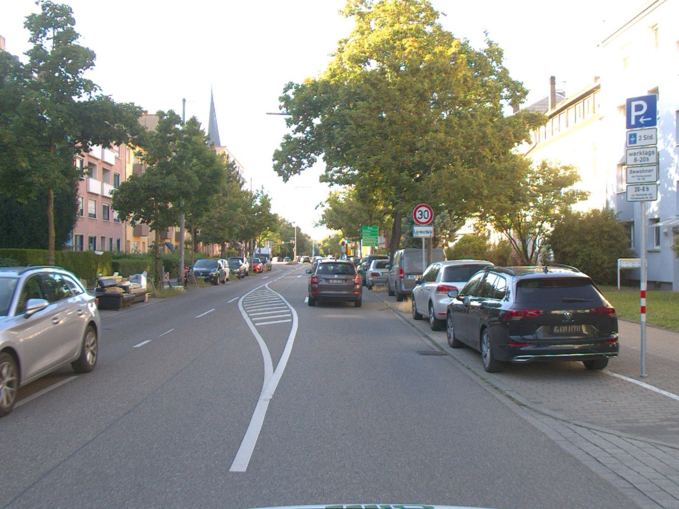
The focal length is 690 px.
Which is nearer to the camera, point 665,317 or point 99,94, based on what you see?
point 665,317

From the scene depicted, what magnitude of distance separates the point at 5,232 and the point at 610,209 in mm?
27477

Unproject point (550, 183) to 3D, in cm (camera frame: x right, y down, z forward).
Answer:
(1033, -329, 3345)

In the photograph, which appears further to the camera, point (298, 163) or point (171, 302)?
point (298, 163)

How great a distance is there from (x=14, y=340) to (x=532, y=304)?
630 centimetres

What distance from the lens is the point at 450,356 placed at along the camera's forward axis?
1153 centimetres

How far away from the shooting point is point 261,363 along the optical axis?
9.96 m

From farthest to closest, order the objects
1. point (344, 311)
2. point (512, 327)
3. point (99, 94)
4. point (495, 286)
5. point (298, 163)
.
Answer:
point (298, 163) > point (344, 311) > point (99, 94) > point (495, 286) > point (512, 327)

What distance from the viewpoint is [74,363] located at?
33.1 ft

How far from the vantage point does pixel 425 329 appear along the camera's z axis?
15191mm

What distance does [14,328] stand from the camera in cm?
732

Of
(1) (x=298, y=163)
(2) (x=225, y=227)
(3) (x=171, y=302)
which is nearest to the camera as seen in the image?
(3) (x=171, y=302)

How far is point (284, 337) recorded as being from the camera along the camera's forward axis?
13361 millimetres

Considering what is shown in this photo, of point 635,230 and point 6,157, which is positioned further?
point 635,230

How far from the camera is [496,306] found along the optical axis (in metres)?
9.53

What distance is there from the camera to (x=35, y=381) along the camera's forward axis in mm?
7586

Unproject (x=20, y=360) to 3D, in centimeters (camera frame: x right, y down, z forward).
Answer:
(-341, 108, 735)

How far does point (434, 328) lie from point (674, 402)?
26.6 ft

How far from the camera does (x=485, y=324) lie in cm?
1032

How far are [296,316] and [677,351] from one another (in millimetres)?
9456

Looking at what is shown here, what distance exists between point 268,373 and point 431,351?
4038mm

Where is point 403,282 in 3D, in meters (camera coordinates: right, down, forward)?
(2.30, 0.94, 24.43)

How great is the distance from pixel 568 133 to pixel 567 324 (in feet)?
116
